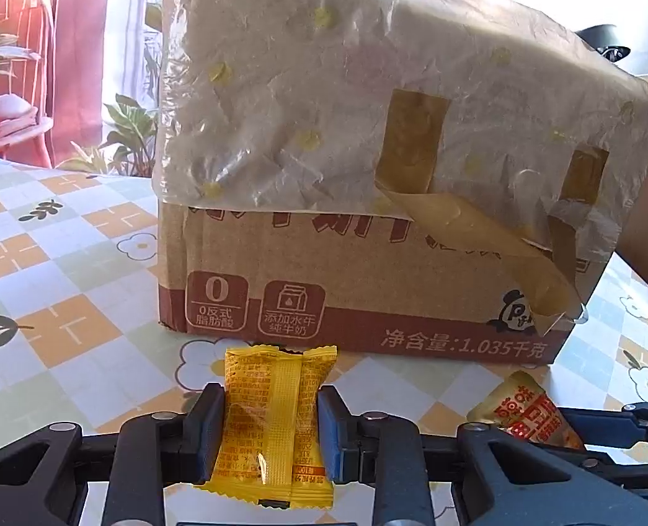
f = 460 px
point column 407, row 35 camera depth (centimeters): 19.1
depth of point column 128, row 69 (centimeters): 82.1
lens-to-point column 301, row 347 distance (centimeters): 29.0
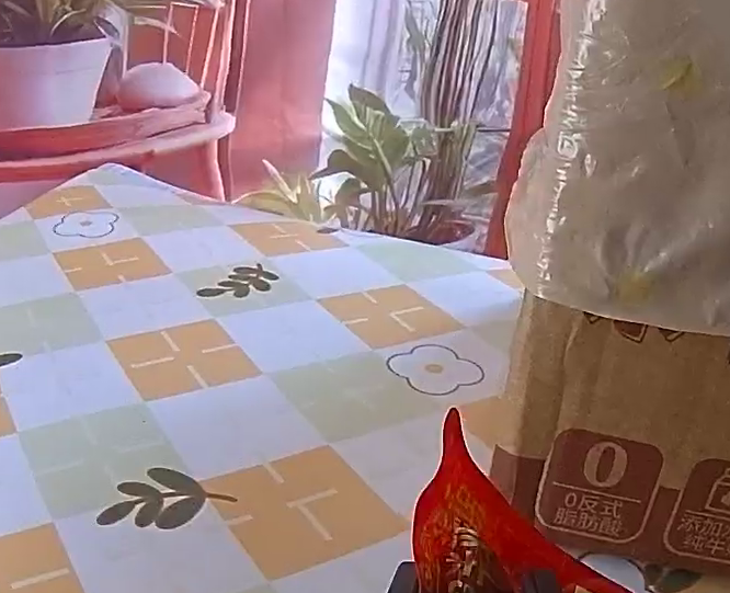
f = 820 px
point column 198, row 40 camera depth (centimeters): 80.8
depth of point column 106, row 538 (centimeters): 25.9
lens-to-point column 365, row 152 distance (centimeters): 98.9
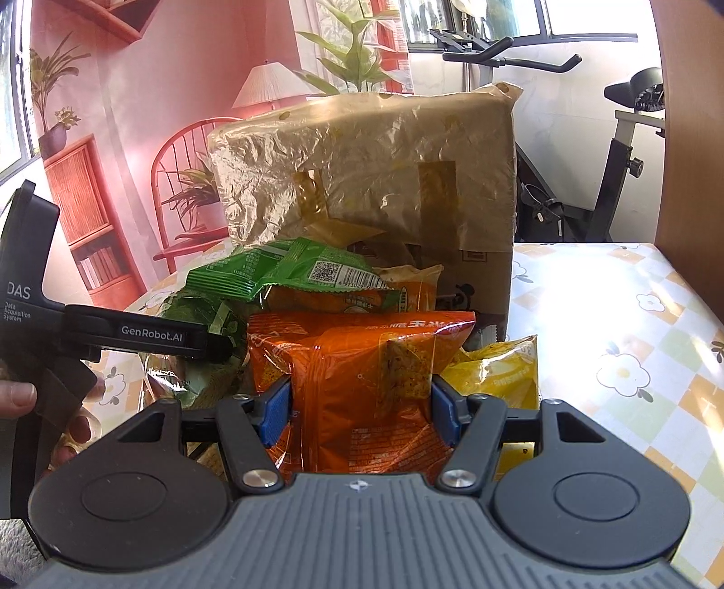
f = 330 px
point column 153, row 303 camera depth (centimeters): 51.4
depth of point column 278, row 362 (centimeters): 12.8
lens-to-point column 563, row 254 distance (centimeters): 42.8
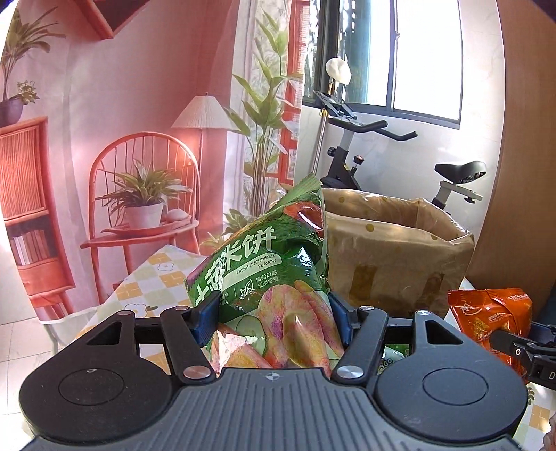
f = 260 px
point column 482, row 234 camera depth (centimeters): 57.9
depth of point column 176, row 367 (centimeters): 6.1
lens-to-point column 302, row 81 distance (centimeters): 104.0
